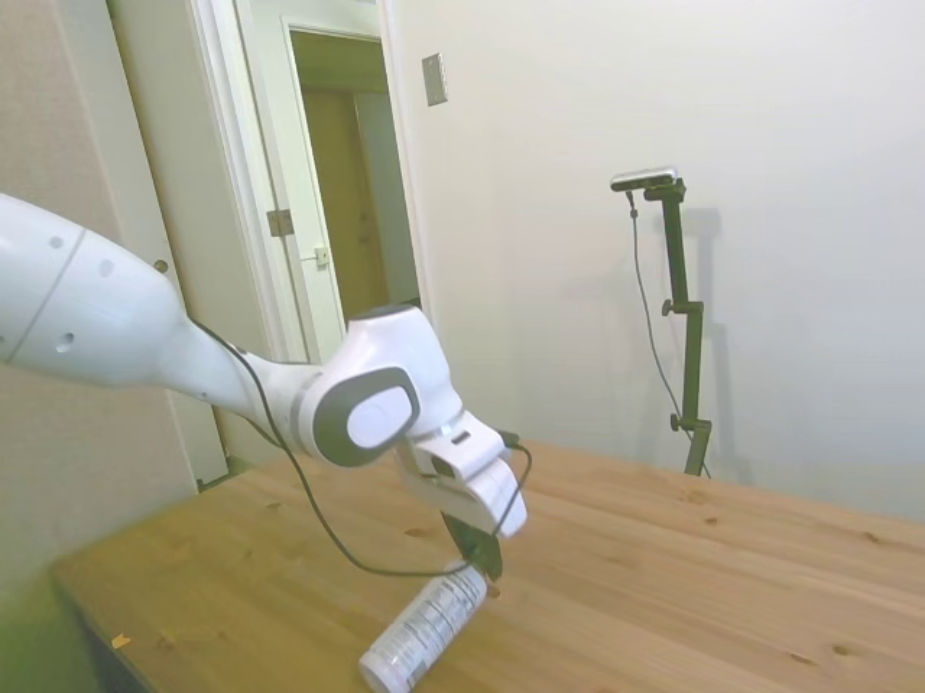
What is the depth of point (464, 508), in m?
0.620
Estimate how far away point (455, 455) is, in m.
0.560
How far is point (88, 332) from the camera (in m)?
0.380
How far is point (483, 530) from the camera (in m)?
0.649
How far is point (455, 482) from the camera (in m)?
0.612
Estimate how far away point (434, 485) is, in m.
0.657
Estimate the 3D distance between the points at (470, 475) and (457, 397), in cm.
8.9
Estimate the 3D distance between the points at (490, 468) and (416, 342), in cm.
14.7
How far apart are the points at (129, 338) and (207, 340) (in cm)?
14.2
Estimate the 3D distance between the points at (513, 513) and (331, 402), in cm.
22.0
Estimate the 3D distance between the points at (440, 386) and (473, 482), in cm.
10.4
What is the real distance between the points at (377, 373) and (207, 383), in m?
0.165
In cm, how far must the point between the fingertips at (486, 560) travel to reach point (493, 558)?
2.6
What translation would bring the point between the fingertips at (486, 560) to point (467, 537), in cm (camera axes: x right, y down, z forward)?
-2.3, -3.0, -0.5
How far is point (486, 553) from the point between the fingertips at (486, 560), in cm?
3.8
